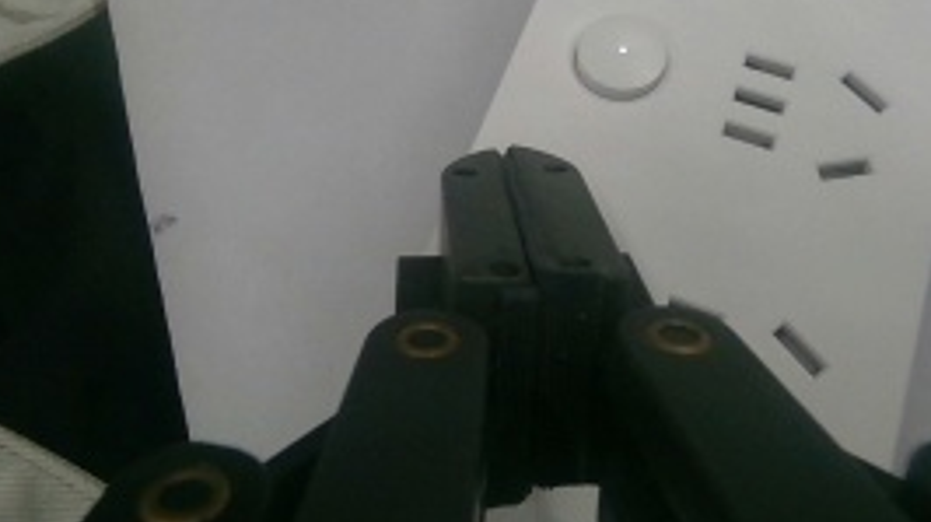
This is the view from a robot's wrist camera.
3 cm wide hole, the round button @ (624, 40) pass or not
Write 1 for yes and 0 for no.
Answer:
1
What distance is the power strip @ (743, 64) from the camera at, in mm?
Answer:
121 mm
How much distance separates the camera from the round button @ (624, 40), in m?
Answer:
0.123 m
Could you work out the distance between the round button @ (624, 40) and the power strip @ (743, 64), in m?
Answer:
0.019 m
